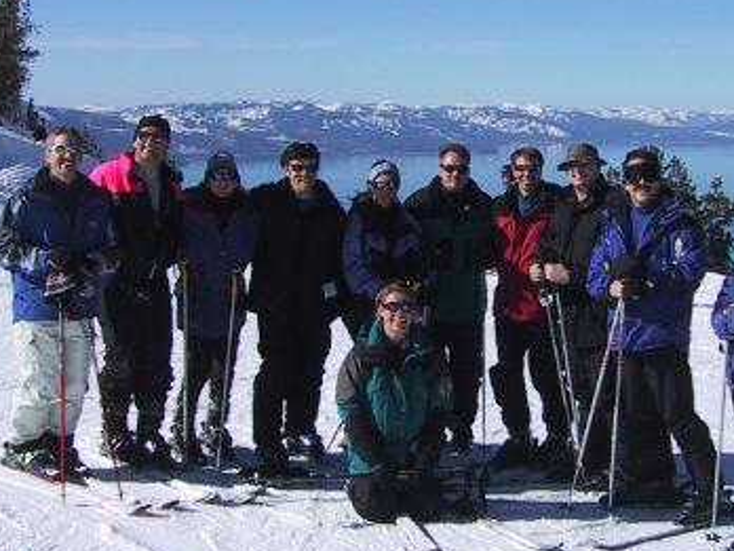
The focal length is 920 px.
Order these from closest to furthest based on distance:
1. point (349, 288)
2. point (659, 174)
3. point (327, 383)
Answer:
point (659, 174) → point (349, 288) → point (327, 383)

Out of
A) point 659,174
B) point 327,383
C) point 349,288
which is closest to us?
point 659,174

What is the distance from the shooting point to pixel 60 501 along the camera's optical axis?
5112 mm

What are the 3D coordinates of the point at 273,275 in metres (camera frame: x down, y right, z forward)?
(-0.01, -0.54, 5.45)

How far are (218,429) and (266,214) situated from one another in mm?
1351

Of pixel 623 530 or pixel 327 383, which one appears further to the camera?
pixel 327 383

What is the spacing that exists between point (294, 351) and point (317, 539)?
1234 millimetres

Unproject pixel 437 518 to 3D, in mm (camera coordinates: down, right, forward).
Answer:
(1264, 378, 4886)

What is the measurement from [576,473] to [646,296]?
112 cm

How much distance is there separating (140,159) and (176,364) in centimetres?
370

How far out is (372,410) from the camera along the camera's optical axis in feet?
16.1

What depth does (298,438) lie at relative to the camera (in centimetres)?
610

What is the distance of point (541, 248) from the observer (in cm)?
534

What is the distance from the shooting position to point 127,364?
5516mm

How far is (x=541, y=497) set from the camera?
17.3 feet

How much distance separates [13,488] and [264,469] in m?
1.33

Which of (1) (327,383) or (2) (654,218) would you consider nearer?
(2) (654,218)

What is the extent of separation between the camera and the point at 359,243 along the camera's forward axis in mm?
5338

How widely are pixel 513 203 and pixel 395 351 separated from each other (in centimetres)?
138

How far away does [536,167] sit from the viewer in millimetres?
5493

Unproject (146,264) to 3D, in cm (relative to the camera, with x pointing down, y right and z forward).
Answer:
(-7, -125, 543)

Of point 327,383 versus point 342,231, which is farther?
point 327,383

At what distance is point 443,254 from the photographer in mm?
5563
